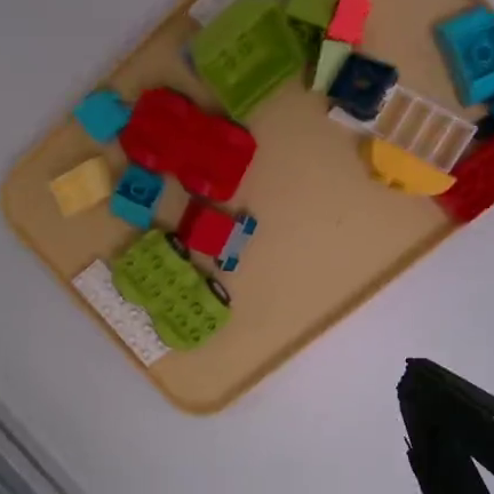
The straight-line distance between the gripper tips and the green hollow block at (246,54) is 0.278 m.
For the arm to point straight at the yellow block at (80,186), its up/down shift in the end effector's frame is 0.056 m down.
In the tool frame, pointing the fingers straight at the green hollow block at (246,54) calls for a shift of 0.044 m right and 0.041 m up.
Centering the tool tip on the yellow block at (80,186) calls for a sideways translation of 0.083 m left.
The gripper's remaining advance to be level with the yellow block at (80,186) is 0.259 m.
